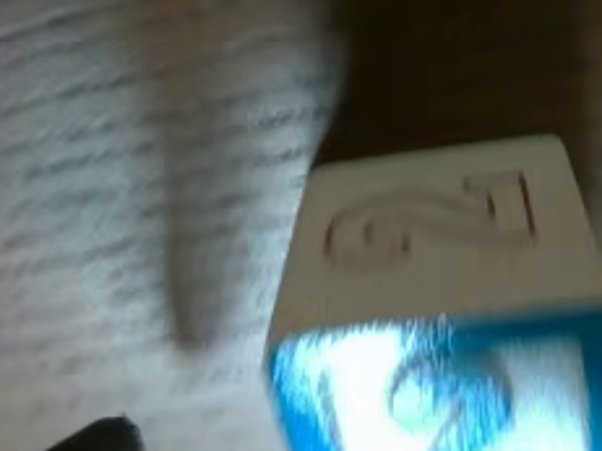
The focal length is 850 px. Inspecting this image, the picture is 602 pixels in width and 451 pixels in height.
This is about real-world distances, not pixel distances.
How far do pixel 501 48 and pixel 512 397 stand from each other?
37 mm

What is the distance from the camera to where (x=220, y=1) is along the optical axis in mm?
89

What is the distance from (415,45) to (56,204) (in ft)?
0.149

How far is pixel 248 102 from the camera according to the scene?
0.311ft

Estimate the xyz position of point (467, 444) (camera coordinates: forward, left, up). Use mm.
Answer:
(76, -15, -20)

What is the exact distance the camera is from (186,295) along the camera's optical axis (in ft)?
0.360

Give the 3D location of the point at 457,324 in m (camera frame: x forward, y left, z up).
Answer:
(0.070, -0.013, -0.008)

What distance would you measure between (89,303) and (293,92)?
39 millimetres

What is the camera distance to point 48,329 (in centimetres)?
11.5

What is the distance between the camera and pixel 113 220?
10.5 centimetres

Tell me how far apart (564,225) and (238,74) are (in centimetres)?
3.9

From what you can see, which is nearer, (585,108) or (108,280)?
(585,108)

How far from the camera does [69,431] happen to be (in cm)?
12.4

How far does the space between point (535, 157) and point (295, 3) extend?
0.098ft

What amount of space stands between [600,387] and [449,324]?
15 millimetres

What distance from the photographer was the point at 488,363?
0.234 feet

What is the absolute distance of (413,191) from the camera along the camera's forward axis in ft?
0.289

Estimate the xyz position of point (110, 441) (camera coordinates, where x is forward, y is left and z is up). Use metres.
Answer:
(0.096, 0.019, -0.022)

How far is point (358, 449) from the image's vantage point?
0.256ft

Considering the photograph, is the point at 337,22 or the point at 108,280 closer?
the point at 337,22
